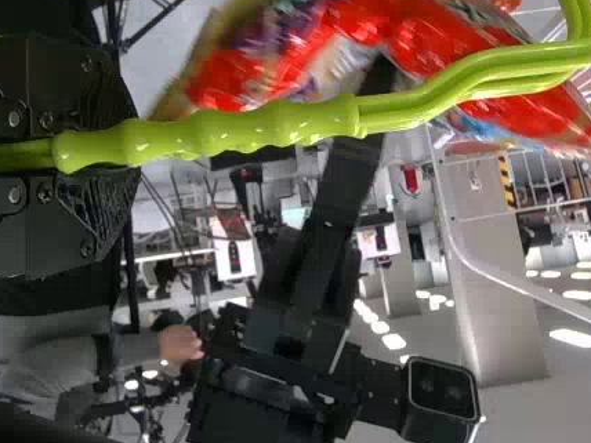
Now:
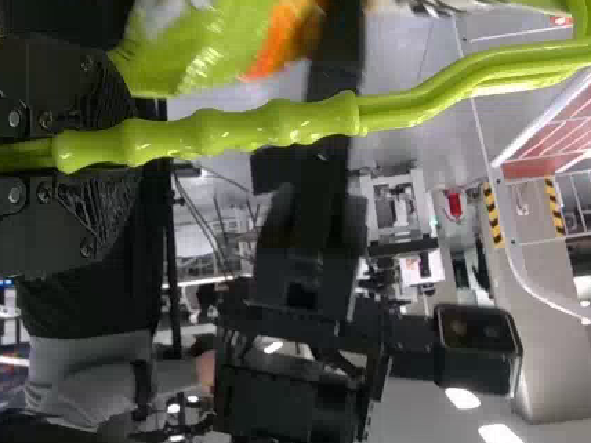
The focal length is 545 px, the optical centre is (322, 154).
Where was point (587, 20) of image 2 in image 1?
moved
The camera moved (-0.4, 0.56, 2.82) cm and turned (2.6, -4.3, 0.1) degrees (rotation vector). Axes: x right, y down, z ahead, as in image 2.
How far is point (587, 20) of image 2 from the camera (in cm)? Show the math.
In image 1: it moved, so can't triangulate
Depth: about 18.0 cm
